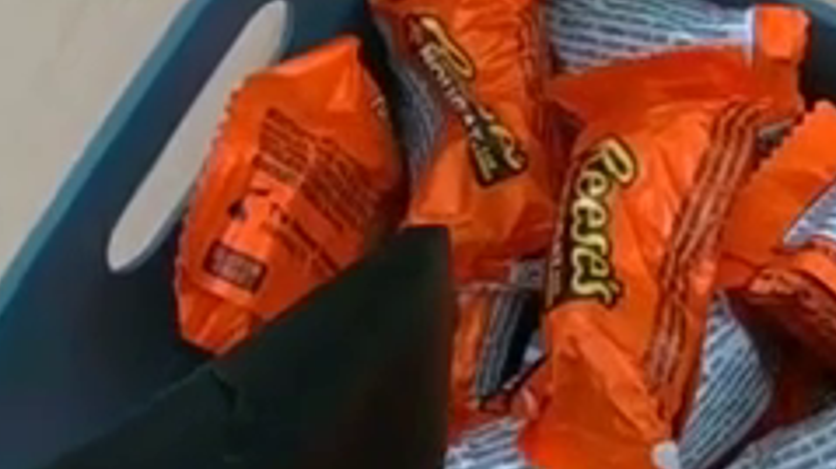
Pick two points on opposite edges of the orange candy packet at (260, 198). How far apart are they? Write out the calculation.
Physical span ≈ 3.9 cm
Edge pixels: (180, 257), (384, 110)
Span in the image = √((384 - 180)² + (257 - 110)²) = 251 px
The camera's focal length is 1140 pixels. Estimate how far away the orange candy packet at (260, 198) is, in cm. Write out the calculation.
Depth = focal length × physical span / span in the image = 1140 × 3.9 / 251 = 17.7 cm
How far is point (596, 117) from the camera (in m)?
0.20
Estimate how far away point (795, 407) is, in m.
0.19
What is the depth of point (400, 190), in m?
0.20
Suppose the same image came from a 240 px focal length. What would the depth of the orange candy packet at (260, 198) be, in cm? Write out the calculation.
Depth = focal length × physical span / span in the image = 240 × 3.9 / 251 = 3.7 cm
